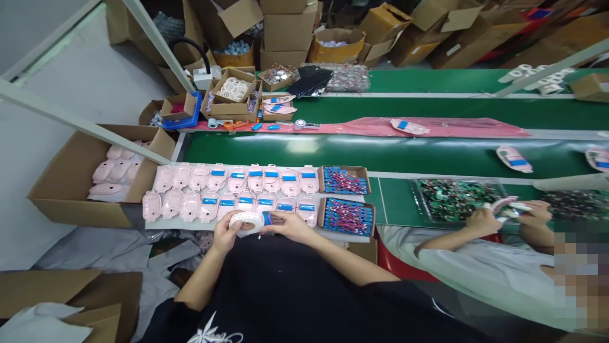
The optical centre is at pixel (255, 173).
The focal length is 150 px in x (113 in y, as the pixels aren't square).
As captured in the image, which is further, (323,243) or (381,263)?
(381,263)

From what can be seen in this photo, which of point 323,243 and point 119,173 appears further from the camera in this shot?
point 119,173

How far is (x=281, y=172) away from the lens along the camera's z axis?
2.611 ft

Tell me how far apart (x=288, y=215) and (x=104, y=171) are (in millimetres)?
1216

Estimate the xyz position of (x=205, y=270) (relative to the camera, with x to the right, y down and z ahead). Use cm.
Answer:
(-11.6, 29.7, 34.4)

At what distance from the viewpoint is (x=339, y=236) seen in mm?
681

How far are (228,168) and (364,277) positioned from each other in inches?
28.16

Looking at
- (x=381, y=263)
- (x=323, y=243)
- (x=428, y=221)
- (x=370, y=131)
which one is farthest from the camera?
(x=381, y=263)

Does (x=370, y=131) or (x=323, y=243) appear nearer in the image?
(x=323, y=243)

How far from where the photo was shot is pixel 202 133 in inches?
42.10

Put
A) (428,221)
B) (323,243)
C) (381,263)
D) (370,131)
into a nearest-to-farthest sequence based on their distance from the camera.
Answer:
(323,243) < (428,221) < (370,131) < (381,263)

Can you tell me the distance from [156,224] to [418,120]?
1714 mm

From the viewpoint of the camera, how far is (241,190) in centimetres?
77.3

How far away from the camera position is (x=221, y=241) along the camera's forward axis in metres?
0.334

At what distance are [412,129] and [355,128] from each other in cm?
32.1

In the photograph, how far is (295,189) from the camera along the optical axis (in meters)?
0.765

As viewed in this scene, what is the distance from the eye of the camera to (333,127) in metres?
0.902

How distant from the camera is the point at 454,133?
2.821 feet

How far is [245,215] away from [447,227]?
103.3cm

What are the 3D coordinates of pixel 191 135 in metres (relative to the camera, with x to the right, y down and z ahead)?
(-0.457, -0.351, 1.062)

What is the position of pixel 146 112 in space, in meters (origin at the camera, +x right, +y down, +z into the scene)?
(-0.972, -0.715, 1.337)

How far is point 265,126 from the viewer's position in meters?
0.931

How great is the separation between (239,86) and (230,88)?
0.055 m
